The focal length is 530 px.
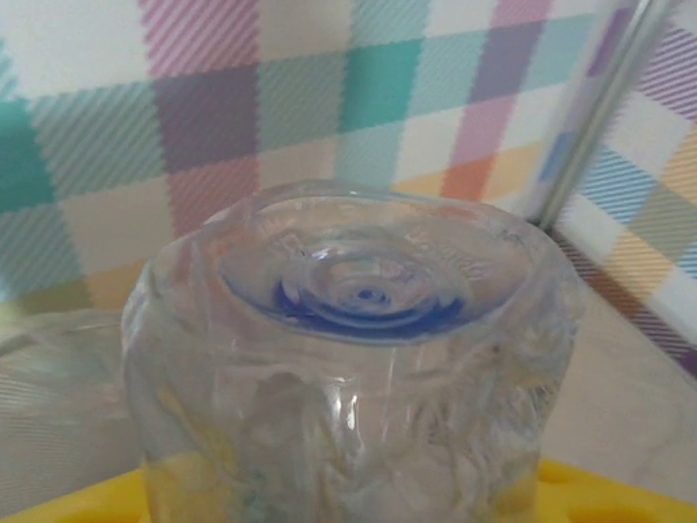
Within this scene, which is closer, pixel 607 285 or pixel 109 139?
pixel 109 139

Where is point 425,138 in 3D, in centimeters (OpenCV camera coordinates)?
(8.9, -14.2, 61.6)

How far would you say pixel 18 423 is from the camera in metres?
0.31

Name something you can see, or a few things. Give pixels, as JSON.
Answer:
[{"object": "clear bottle", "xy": [355, 401]}]

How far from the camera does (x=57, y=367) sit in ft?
1.03

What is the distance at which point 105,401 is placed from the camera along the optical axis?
13.20 inches

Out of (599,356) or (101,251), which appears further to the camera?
(599,356)

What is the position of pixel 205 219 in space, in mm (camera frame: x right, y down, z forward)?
(-139, -41, 517)

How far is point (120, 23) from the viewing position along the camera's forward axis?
364 mm

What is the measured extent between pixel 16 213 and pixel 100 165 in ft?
0.24

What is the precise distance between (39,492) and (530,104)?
0.66 metres

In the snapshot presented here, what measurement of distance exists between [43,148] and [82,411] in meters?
0.20

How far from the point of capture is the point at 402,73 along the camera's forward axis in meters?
0.53

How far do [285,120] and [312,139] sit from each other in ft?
0.13

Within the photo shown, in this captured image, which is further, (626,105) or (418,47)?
(626,105)

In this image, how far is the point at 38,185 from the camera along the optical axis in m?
0.41

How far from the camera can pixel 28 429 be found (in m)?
0.32

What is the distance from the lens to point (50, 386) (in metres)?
0.32
